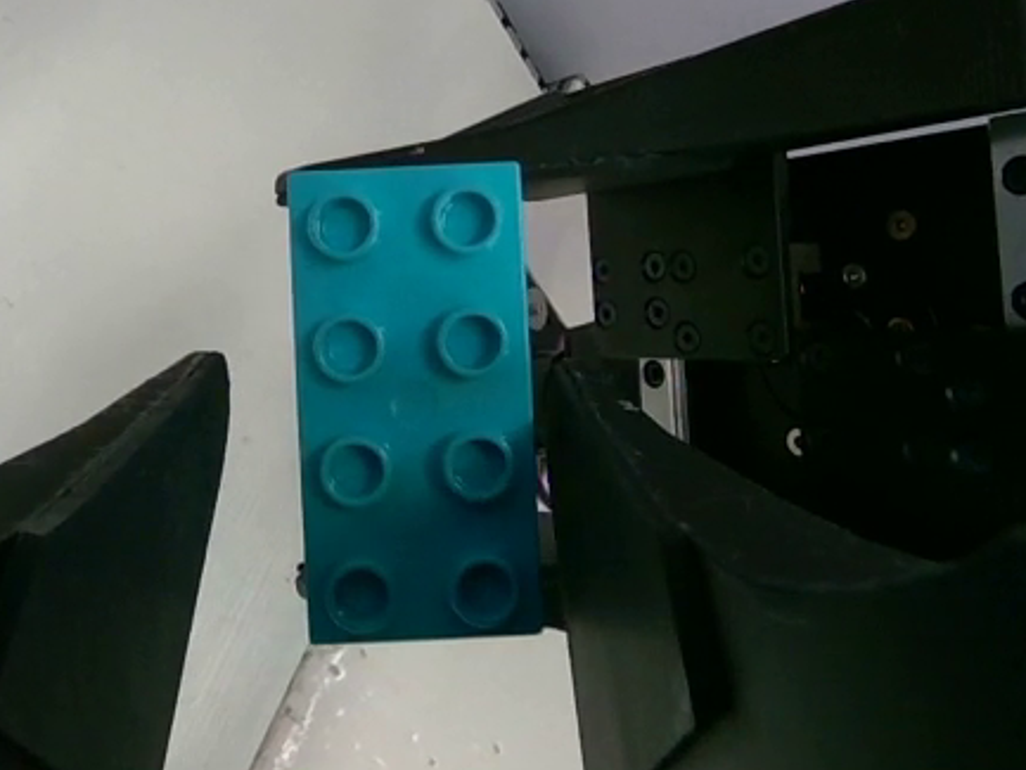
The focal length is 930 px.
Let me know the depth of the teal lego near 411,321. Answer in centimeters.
13.2

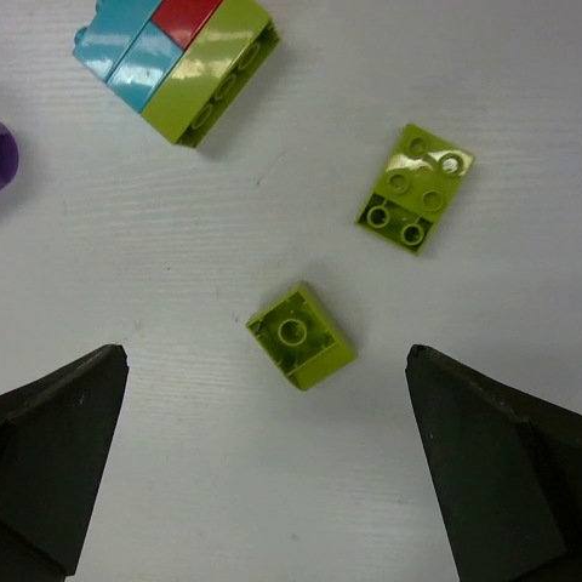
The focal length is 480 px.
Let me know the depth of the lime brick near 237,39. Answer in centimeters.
18.5

